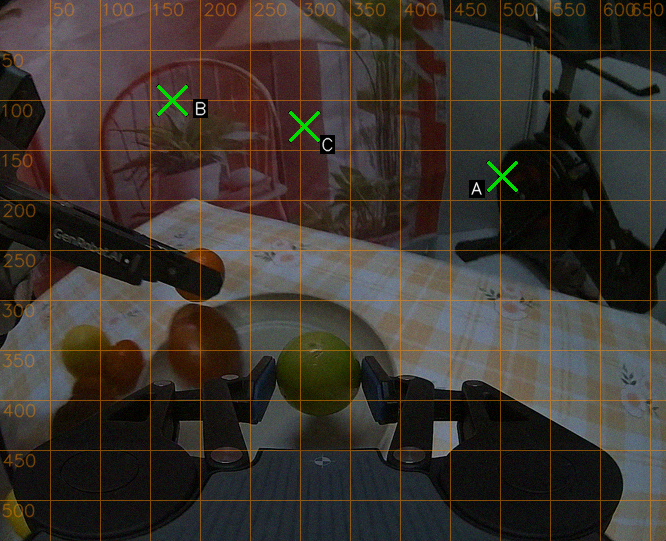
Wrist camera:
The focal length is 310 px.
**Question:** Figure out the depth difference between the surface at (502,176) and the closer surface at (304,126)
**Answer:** approximately 444 millimetres

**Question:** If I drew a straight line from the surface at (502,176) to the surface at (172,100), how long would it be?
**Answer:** approximately 1249 millimetres

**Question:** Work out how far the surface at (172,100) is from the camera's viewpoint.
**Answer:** approximately 505 millimetres

